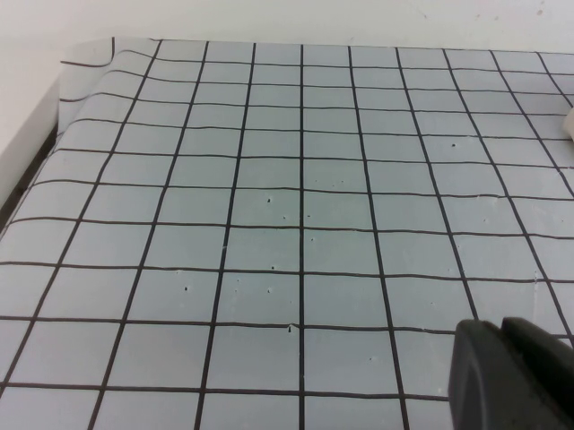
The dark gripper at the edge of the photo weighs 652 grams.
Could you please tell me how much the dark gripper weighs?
The dark gripper weighs 652 grams.
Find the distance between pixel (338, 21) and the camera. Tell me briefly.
Maybe 22.3 inches.
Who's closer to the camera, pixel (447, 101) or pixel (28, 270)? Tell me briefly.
Should be pixel (28, 270).
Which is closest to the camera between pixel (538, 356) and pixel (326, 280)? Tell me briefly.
Pixel (538, 356) is nearer the lens.
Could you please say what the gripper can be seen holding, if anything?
Nothing that can be seen
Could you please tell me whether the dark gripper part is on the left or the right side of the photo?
On the right side
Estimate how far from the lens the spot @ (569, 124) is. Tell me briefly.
Maybe 17.7 inches.
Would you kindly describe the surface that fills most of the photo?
It is a pale, shiny surface marked with a grid of dark lines.
